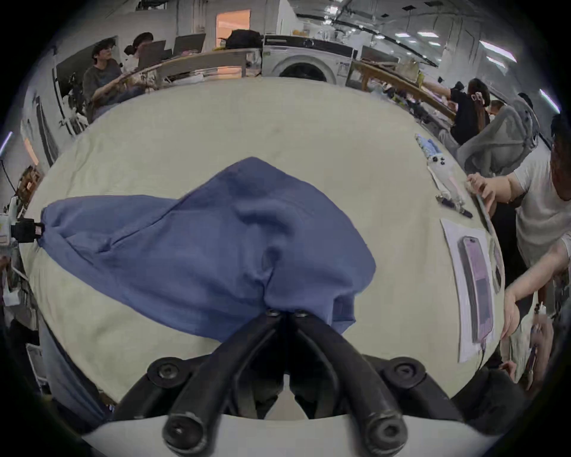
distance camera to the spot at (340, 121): 31.0 cm
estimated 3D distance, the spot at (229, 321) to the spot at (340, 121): 39.8 cm
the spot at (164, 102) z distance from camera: 38.1 cm
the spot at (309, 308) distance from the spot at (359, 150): 25.9 cm
